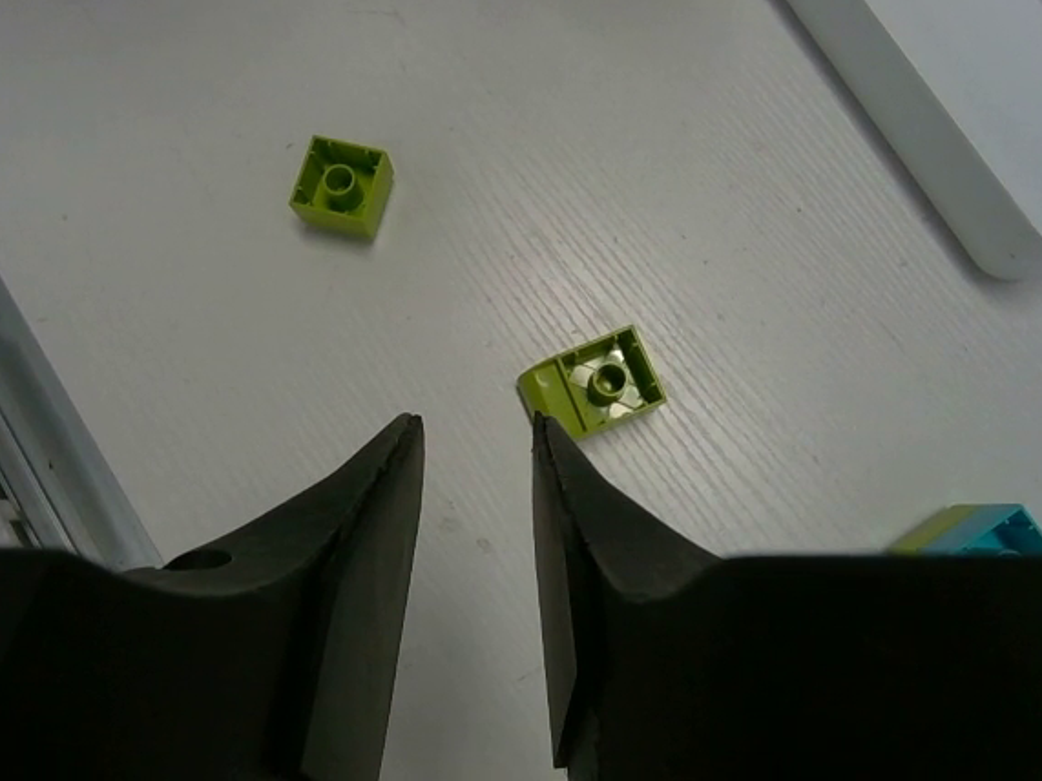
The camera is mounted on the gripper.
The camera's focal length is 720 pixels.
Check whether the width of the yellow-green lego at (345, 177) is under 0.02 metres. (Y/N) N
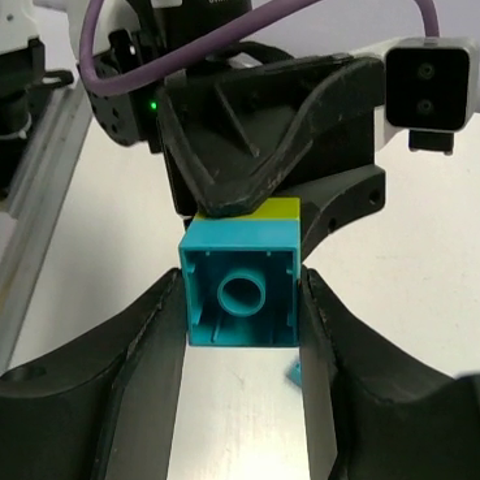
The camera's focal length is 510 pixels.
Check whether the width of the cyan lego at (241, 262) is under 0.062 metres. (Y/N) Y
